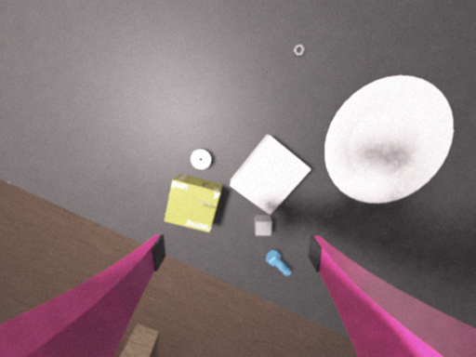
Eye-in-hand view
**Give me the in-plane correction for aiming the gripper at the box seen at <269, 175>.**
The lateral and vertical move bringing the gripper in line with the box seen at <269, 175> is 1.9 in right and 0.0 in up.

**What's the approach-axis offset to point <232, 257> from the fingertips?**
In the pointing direction, the distance still to close between the jaws and point <232, 257> is 9.0 in.

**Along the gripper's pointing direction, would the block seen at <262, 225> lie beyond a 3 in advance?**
Yes

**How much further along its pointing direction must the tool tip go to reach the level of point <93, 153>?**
Along the gripper's pointing direction, point <93, 153> lies ahead of the fingertips by 8.9 in.

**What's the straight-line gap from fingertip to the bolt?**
Measured from the fingertips, the bolt is 10.6 in away.

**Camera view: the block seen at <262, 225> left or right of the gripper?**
In the photo, the block seen at <262, 225> is found to the right of the gripper.

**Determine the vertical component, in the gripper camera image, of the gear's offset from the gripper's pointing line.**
The gripper-frame vertical offset from the gripper line to the gear comes out to 0.8 in up.

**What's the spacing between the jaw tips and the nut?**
Straight-line range from the fingertips to the nut: 11.7 in.

